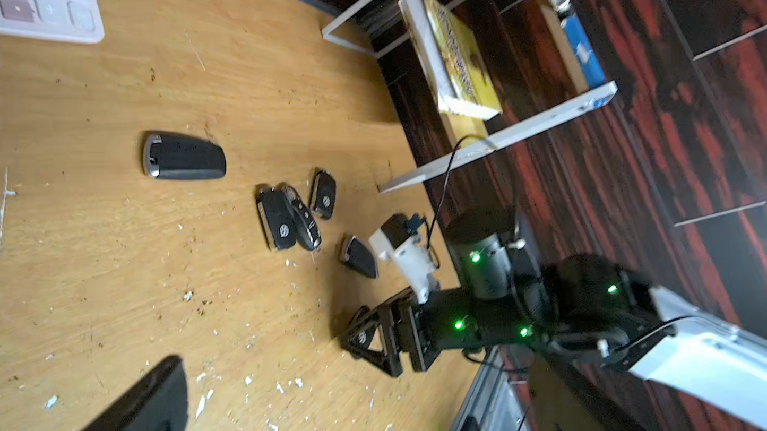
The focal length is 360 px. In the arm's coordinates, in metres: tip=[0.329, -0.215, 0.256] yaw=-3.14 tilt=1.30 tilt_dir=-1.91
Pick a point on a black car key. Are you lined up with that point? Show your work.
Black car key: at (322, 194)
Where the gripper would land, going straight down: (48, 428)
Offset right in the image ≈ 0.193 m
Offset up in the image ≈ 0.251 m
Image right, in the arm's axes = (cos(yaw), sin(yaw)) = (cos(-3.14), sin(-3.14)) = (-1.000, -0.002)
Image up, in the arm's axes = (-sin(yaw), cos(yaw)) = (0.002, -1.000)
Move = offset right · image right + offset up · image up = 0.193 · (-1.000, -0.002) + 0.251 · (0.002, -1.000) = (-0.192, -0.251) m
Goal = tip + move = (0.329, -0.215) + (-0.192, -0.251) = (0.137, -0.466) m
Length of the move = √((-0.192)² + (-0.251)²) = 0.316 m
Lined up (within 0.02 m)? 0.316 ≥ 0.02, so no
